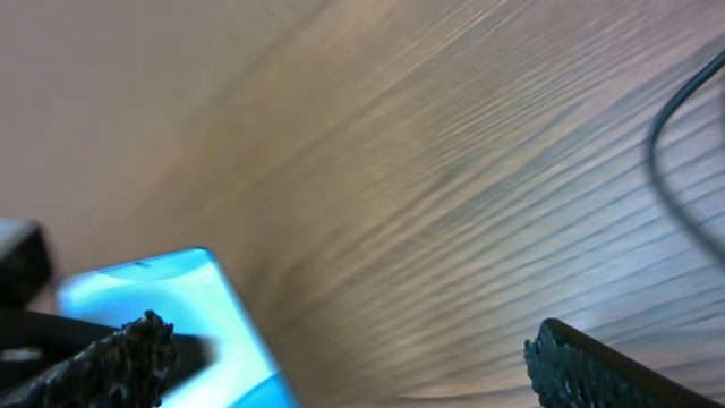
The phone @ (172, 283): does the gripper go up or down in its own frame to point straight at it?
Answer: It's down.
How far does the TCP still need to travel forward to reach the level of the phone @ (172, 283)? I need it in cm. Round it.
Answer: Close to 7 cm.
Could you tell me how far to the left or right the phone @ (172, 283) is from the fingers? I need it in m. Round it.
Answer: My estimate is 0.09 m to the left.
